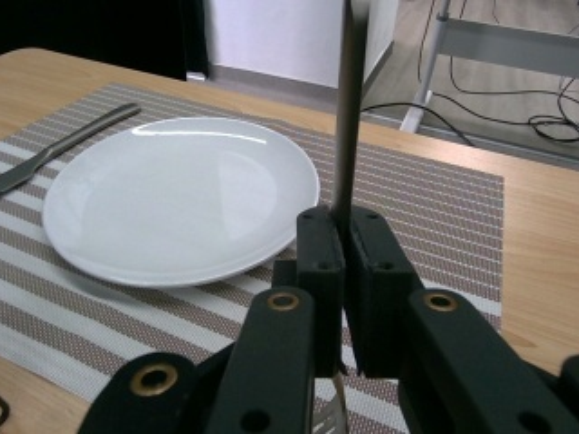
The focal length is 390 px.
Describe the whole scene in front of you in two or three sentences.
Your dark gripper is holding a metal utensil upright over a wooden table. On the table, a striped placemat holds an empty white plate with a knife to its left. Beyond the table, there are black cables on the floor and a grey metal frame.
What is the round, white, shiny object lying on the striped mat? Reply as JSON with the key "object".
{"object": "plate"}
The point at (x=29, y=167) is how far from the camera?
I'd estimate 33.9cm.
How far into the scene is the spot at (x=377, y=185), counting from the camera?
Roughly 33.5cm.
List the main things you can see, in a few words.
Plate, knife, held utensil, striped placemat, wooden table, cables, gripper
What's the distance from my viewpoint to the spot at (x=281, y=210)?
30.0cm or so.
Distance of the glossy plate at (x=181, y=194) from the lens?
The glossy plate at (x=181, y=194) sits about 31.6cm away.
